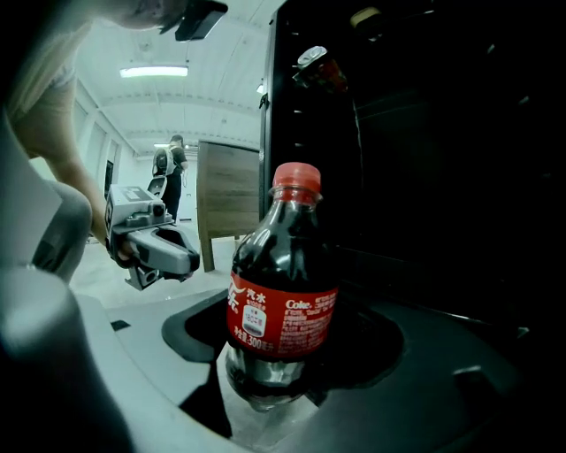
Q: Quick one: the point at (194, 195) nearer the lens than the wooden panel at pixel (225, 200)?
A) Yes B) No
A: B
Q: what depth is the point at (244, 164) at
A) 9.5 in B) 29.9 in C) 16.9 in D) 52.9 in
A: B
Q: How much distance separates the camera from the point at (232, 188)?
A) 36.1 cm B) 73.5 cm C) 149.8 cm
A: B
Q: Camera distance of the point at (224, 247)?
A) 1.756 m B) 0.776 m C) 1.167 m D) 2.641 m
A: C
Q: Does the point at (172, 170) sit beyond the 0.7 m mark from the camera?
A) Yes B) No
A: A
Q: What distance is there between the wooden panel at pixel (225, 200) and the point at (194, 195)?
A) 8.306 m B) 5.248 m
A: B
